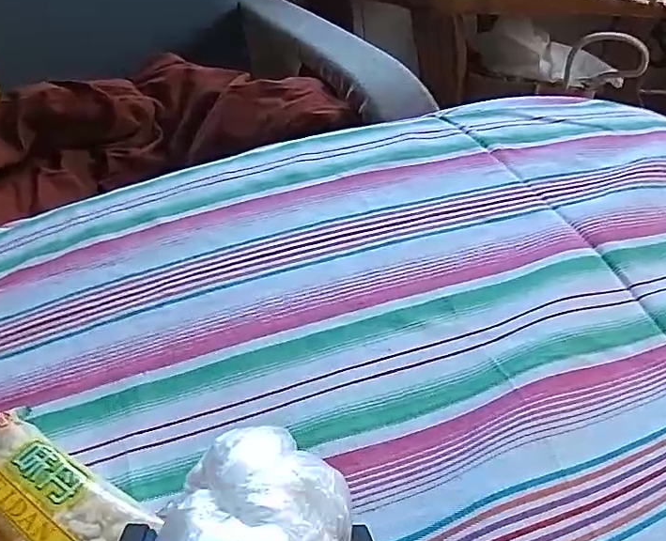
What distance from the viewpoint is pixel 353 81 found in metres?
0.518

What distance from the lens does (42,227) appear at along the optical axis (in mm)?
332

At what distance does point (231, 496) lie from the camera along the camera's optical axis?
0.101 m

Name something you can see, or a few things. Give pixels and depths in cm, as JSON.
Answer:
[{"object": "red-brown blanket", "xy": [105, 136], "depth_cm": 49.7}]

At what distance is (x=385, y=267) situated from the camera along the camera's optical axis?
11.05 inches

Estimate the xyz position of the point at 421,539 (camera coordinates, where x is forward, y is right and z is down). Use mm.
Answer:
(171, 31, 85)

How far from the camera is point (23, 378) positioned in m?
0.233

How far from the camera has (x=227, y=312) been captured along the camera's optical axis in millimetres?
260

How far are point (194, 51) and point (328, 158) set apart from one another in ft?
1.737

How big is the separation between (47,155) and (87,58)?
0.338 m

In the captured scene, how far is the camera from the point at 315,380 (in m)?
0.226

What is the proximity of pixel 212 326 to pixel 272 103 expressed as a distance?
0.302 meters

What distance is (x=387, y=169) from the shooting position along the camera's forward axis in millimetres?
353

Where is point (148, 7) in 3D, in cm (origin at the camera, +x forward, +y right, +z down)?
(74.2, -24.2, -38.9)

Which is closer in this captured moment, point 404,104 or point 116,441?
point 116,441

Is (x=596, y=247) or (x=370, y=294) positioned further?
(x=596, y=247)

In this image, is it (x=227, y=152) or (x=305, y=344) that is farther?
(x=227, y=152)

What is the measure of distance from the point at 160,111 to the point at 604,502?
499 mm
